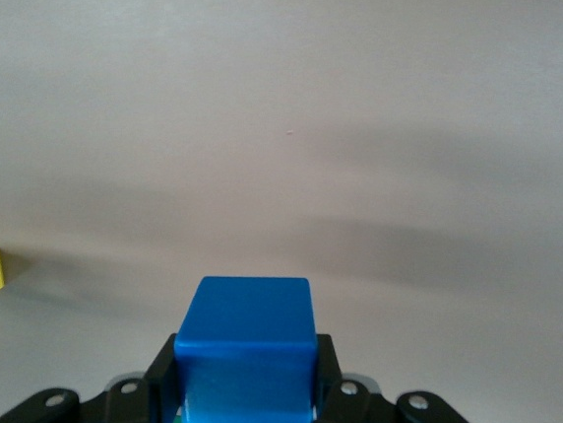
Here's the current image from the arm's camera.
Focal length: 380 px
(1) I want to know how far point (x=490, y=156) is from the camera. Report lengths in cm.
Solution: 33.7 centimeters, roughly.
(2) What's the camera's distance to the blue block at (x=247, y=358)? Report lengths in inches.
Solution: Depth: 5.1 inches.
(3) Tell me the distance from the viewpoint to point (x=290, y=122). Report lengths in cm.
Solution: The camera is 33.8 centimeters from point (x=290, y=122).
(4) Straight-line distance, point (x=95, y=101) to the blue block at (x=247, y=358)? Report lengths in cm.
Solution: My estimate is 30.5 centimeters.
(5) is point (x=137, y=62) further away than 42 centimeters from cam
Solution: No
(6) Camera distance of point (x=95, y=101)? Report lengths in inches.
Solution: It's roughly 13.5 inches from the lens.
